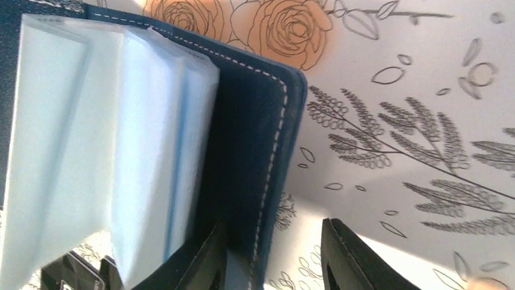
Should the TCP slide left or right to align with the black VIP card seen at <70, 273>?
left
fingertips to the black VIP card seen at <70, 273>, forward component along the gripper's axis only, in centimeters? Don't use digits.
five centimetres
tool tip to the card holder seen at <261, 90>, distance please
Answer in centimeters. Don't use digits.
five centimetres
